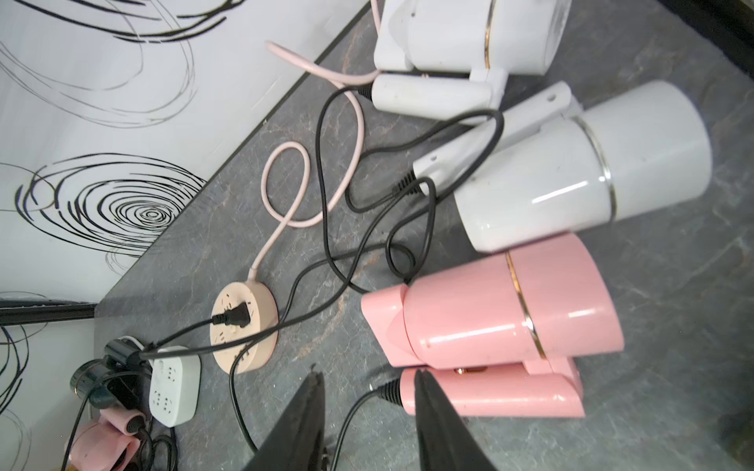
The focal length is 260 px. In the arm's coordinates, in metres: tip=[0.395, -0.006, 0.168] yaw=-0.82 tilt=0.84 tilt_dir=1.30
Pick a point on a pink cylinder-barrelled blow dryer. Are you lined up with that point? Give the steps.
Pink cylinder-barrelled blow dryer: pixel (498, 319)
Going straight down, the gripper lands at: (443, 345)
Offset right in the picture ≈ 0.035 m
Offset up in the picture ≈ 0.018 m
Picture right, in the arm's axes = (cos(yaw), sin(yaw)) = (cos(-0.82), sin(-0.82)) = (0.682, -0.731)
Picture up, in the arm's axes = (-sin(yaw), cos(yaw)) = (0.731, 0.682)
Move = offset right * picture right + offset up * picture up = 0.035 * (0.682, -0.731) + 0.018 * (0.731, 0.682) = (0.037, -0.013) m
Target = tip + move = (0.395, -0.006) + (0.037, -0.013) = (0.432, -0.019) m
Length of the move = sqrt(0.037^2 + (-0.013)^2) = 0.039 m
Lined up (within 0.02 m)? 0.039 >= 0.02, so no
